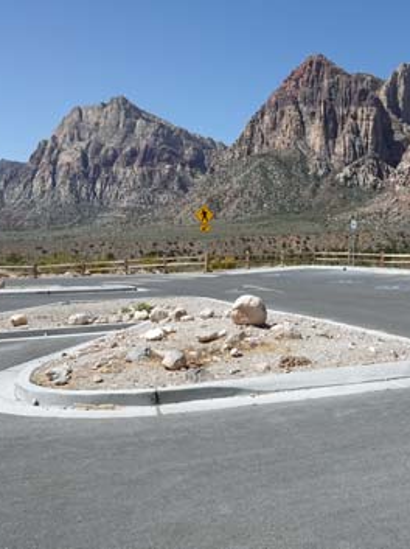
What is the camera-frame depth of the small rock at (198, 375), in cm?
835.5
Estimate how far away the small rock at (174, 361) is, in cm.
857.8
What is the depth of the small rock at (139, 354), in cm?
909.4
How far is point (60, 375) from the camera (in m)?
8.383
